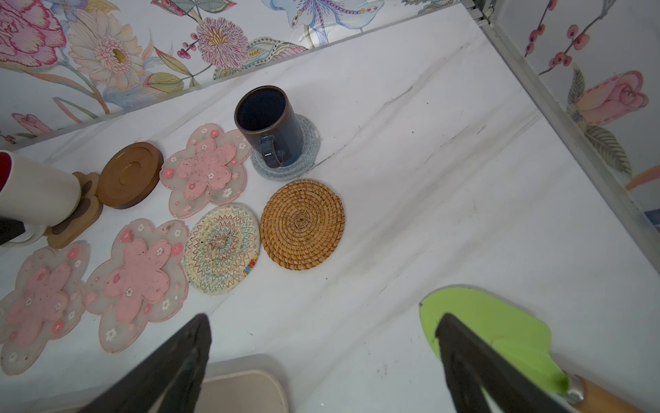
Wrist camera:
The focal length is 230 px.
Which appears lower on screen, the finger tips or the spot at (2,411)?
The spot at (2,411).
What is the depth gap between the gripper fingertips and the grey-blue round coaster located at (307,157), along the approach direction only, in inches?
9.5 inches.
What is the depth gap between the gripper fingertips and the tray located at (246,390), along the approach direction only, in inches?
2.4 inches.
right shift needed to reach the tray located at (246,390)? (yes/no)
No.
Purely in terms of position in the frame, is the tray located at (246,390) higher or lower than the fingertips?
Lower.
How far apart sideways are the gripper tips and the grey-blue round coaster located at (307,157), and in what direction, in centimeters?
1.6 centimeters to the left.
